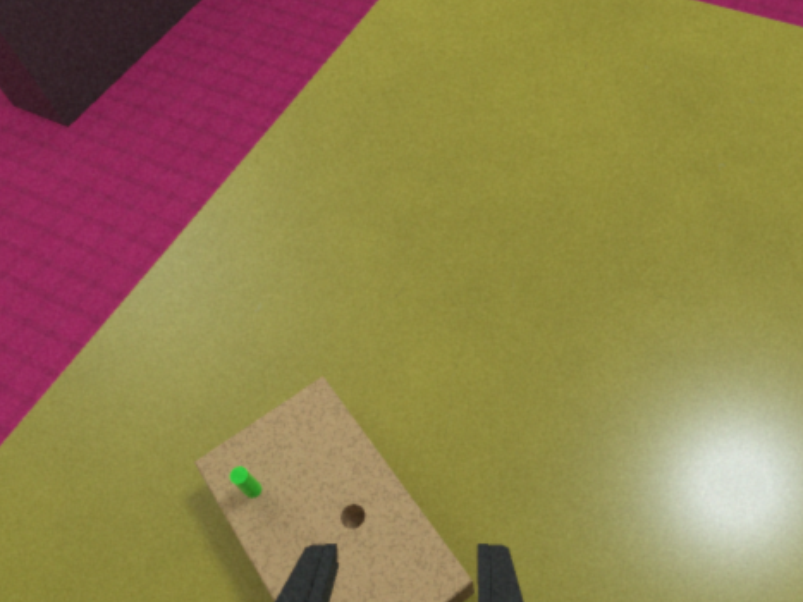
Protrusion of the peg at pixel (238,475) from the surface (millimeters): 14
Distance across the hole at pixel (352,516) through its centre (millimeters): 7
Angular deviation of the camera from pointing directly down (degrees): 32
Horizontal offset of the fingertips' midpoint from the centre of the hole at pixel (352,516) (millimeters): 37
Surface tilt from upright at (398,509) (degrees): 90
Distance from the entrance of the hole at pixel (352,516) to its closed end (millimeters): 9
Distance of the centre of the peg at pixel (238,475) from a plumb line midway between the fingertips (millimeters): 66
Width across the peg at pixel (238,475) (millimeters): 5
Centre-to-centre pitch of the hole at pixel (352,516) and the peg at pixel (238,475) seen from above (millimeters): 31
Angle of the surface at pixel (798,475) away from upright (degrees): 90
